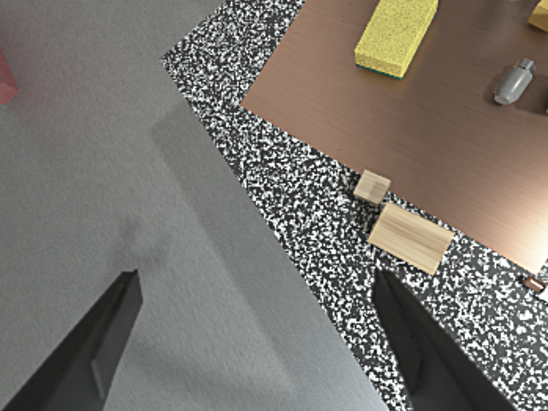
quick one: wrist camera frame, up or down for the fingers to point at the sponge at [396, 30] up
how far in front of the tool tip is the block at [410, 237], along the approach approx. 21.0 cm
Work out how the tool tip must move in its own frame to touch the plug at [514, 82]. 25.9 cm right, 1.4 cm up and 28.3 cm forward
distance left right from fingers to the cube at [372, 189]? 12.4 cm right
